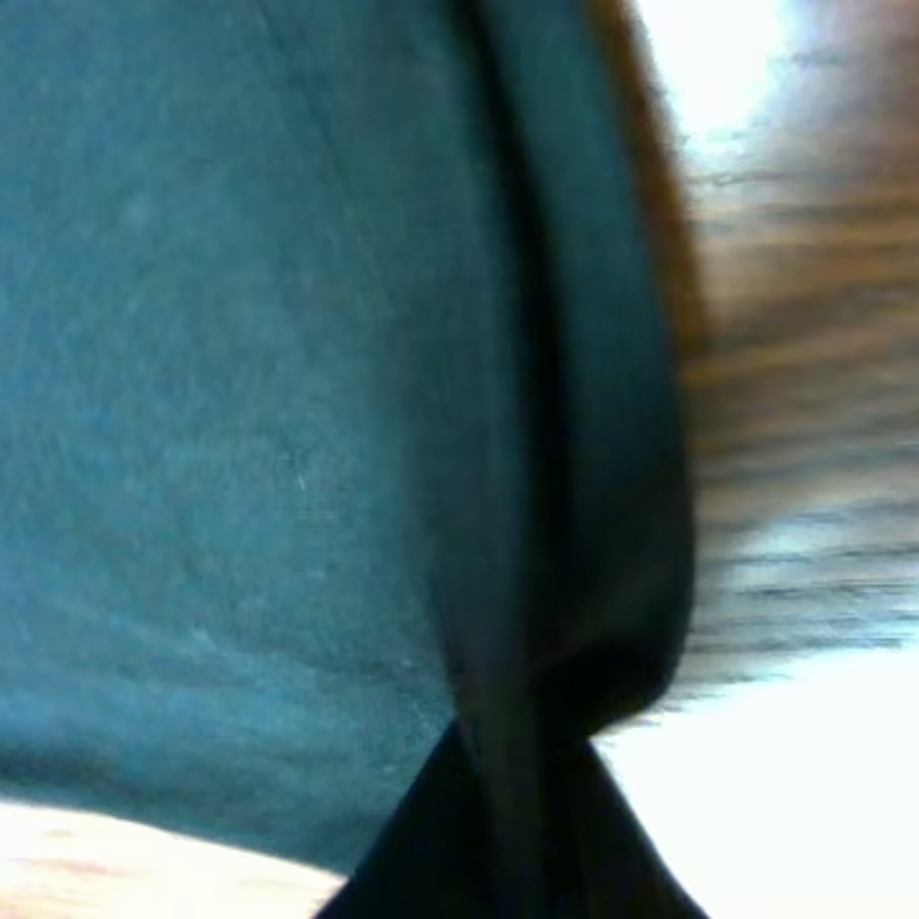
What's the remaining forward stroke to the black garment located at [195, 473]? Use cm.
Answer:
1.1 centimetres
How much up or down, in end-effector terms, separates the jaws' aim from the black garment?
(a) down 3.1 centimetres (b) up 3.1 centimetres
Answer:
(b)
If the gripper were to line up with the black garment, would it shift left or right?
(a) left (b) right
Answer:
(a)
